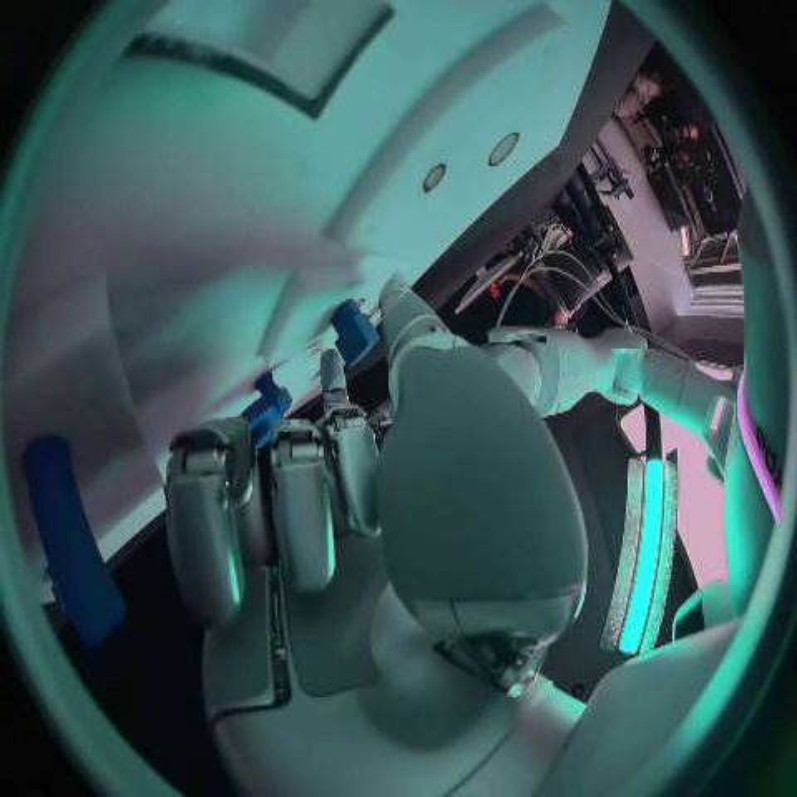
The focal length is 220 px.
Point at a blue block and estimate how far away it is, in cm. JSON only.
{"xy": [356, 331], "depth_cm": 12.2}
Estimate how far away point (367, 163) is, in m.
0.06
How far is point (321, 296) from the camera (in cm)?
10.4
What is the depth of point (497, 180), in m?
0.12
